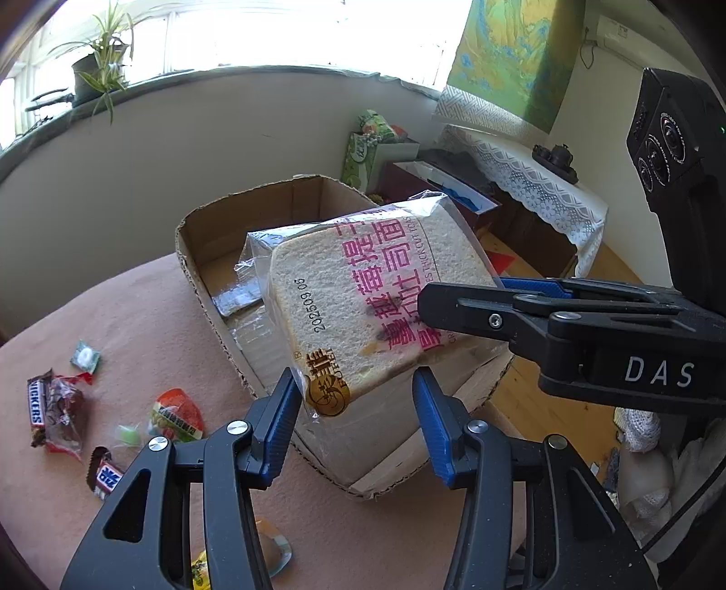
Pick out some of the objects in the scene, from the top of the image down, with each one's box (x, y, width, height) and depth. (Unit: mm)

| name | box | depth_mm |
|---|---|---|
| white lace tablecloth | [438, 125, 170, 152] | 660 |
| cardboard box | [341, 133, 78, 61] | 734 |
| cardboard box | [378, 160, 122, 72] | 721 |
| cardboard box | [176, 176, 335, 321] | 168 |
| red candy wrapper | [148, 388, 55, 54] | 144 |

